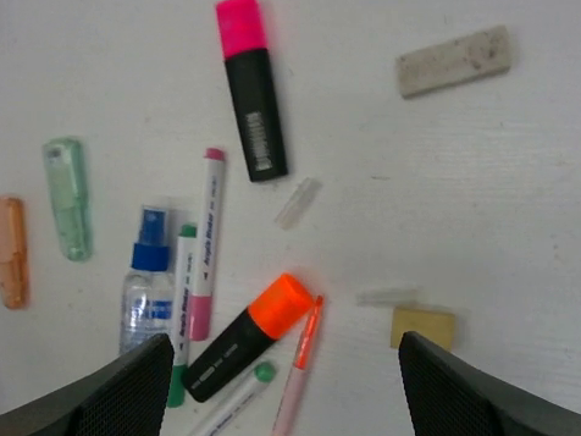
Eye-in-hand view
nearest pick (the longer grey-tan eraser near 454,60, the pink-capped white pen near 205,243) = The longer grey-tan eraser
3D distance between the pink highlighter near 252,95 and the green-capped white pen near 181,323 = 0.147 m
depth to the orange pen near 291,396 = 0.292 m
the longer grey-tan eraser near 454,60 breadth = 0.021 m
